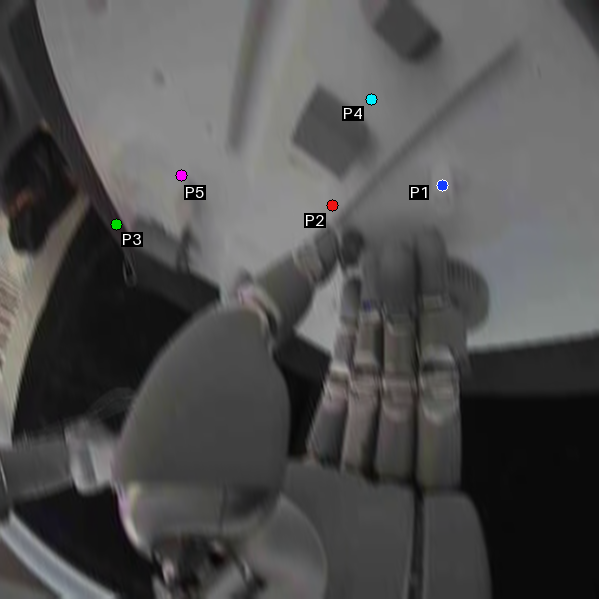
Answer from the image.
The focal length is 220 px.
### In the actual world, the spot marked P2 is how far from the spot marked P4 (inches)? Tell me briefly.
Roughly 2.0 inches in a straight line.

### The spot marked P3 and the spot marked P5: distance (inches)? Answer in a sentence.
That's roughly 10.7 inches.

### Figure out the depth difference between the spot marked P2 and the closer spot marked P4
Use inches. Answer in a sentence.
Depth difference is 1.9 inches.

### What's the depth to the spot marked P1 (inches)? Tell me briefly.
2.9 inches, roughly.

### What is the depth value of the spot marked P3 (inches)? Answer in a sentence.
Its depth is about 11.4 inches.

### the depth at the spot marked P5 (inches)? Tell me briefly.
Roughly 5.4 inches.

